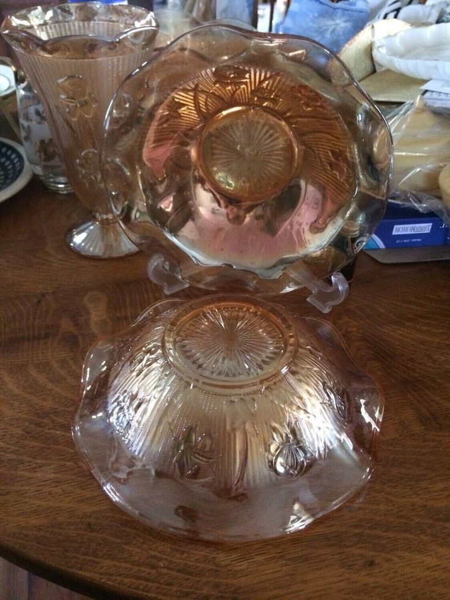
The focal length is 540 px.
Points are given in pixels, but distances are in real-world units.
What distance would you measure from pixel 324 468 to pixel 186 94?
265 mm

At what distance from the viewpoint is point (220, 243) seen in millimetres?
381

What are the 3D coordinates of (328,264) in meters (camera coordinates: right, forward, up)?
(0.07, 0.39, 0.03)

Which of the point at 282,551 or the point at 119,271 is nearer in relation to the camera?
the point at 282,551

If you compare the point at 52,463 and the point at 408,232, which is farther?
the point at 408,232

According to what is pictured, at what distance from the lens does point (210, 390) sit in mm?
359

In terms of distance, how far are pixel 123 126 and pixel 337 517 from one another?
0.94ft

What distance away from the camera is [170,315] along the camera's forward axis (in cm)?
43

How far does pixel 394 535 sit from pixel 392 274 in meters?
0.28

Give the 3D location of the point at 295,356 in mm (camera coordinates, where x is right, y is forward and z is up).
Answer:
(50, 389, -40)

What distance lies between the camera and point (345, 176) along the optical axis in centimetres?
38

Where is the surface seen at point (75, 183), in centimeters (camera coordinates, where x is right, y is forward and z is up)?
(-14, 52, 11)

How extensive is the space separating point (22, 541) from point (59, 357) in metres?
0.16

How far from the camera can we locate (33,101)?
23.0 inches

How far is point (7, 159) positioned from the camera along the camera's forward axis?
0.65 m

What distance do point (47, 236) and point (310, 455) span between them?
0.37 meters

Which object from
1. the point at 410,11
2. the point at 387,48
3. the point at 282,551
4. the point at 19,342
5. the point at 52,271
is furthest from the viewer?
the point at 410,11

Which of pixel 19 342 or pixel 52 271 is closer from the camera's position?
pixel 19 342

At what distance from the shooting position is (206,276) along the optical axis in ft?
1.28

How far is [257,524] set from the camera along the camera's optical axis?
0.31 m

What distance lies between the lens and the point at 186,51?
35 cm

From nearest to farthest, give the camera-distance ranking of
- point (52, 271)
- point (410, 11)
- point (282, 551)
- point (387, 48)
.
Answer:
point (282, 551) < point (52, 271) < point (387, 48) < point (410, 11)

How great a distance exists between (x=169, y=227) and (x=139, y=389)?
0.39 feet
